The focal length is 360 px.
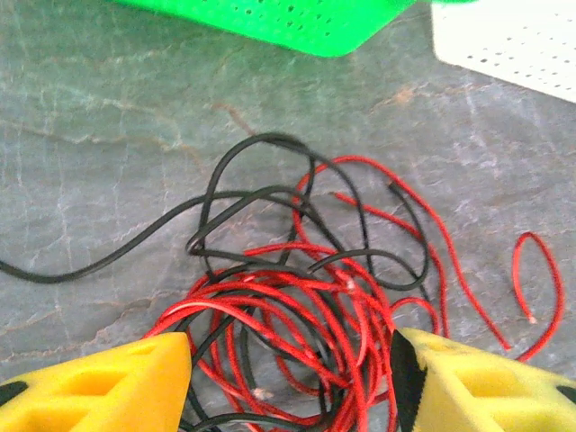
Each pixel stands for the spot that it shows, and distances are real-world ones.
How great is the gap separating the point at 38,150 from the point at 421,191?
214 millimetres

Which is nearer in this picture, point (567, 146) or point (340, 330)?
point (340, 330)

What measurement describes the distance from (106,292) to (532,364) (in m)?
0.256

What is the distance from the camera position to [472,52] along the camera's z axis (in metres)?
0.239

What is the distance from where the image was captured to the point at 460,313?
8.53 inches

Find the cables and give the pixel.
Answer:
(297, 297)

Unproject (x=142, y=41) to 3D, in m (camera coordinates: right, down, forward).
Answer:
(-0.076, -0.094, 0.189)

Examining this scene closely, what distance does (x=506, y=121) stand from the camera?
0.894 feet

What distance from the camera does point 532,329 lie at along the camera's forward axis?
233 millimetres

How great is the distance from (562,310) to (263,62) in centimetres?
26.2

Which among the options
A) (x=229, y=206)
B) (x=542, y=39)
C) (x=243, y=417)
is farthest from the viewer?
(x=542, y=39)

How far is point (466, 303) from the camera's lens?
8.65 inches

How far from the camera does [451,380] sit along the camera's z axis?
0.065 metres

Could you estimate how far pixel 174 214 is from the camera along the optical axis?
17.2cm

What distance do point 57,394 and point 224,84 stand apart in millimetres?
174

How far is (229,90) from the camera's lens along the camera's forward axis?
200 mm

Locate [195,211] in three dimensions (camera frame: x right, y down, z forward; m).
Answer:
(-0.044, -0.002, 0.178)

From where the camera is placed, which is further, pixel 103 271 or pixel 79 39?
pixel 79 39
